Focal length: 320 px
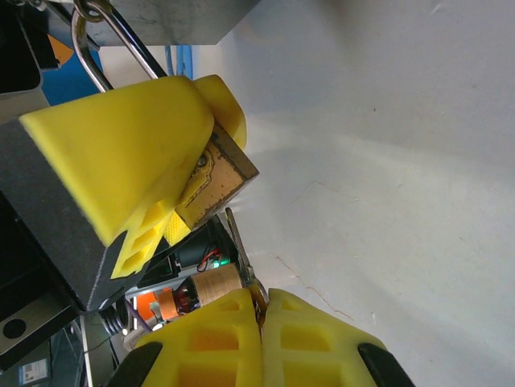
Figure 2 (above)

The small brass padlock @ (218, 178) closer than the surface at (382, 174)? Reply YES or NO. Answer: YES
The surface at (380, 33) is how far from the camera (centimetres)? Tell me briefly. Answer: Roughly 8.9 centimetres from the viewpoint.
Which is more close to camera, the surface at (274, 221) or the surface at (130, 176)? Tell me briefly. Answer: The nearer one is the surface at (130, 176).
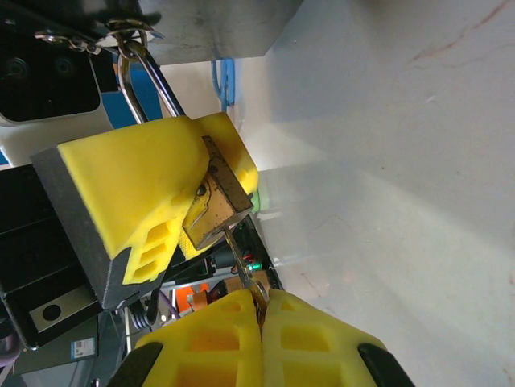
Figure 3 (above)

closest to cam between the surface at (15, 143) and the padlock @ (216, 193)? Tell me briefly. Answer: Closer: the padlock @ (216, 193)
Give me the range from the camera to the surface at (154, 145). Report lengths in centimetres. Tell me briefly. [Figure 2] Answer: Somewhere near 7.1 centimetres.
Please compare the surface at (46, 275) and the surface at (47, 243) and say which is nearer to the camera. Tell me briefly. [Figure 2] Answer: It's the surface at (47, 243).
